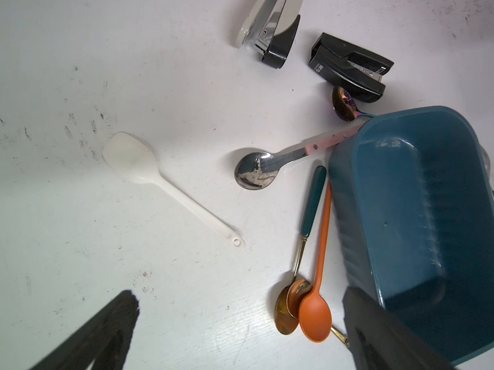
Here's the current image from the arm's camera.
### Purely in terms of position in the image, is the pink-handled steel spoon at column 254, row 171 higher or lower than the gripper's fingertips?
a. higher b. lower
a

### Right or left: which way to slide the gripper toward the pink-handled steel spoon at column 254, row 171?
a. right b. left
a

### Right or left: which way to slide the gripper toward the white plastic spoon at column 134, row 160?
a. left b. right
a

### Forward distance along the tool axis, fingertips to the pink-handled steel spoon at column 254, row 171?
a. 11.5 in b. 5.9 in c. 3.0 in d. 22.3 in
b

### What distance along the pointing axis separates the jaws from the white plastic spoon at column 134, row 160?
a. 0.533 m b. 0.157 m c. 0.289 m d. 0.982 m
b

